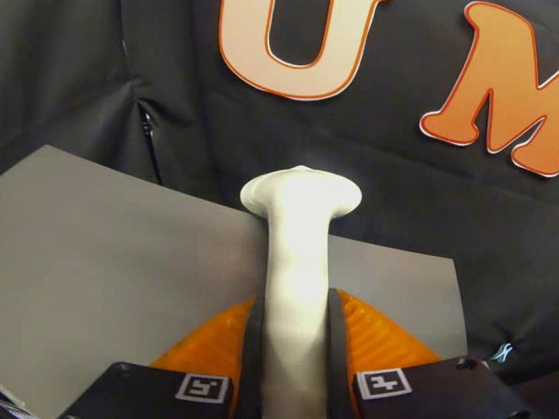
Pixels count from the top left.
please estimate depth for the surface at (128, 45)
Answer in millimetres. Digits only.
=> 537
How far is the surface at (480, 148) located from the flat grey sheet at pixel (85, 266)? Answer in millimetres. Digits only.
=> 621
depth check: the surface at (176, 244) beyond the surface at (44, 164)? Write 1 for yes and 0 for no.
=> 0
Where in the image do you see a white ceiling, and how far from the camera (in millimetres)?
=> not visible
